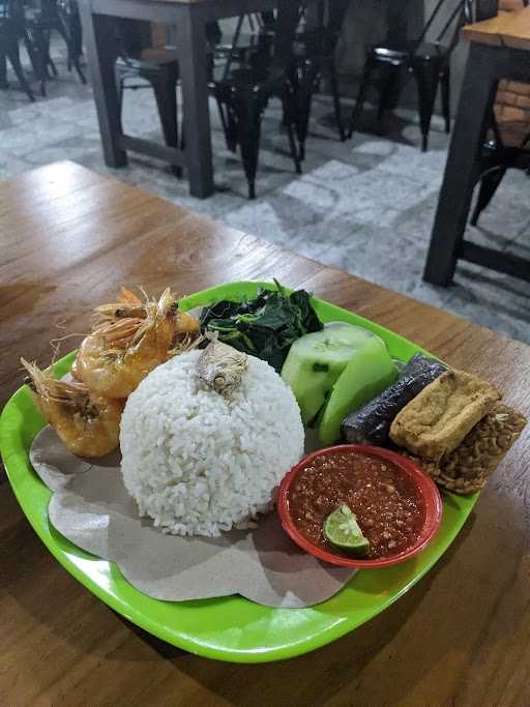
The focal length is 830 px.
Q1. Of the two, the lime wedge and the green leafy vegetable, which is closest to the camera?
A1. lime wedge

Q2. Please report the distance between the lens and the fried shrimp at pixel column 133, row 345. [cm] Just the number.
A2. 48.7

Q3. Which is the closer of the two, the spot at pixel column 111, row 252 or the sliced cucumber at pixel column 357, row 386?
A3. sliced cucumber at pixel column 357, row 386

Q4. Could you estimate how far the fried tofu is from the camera, in cm? Just the number.
A4. 44.8

Q5. quick q: the red sambal bowl under 19cm from the cam? Reply YES or NO.
A5. NO.

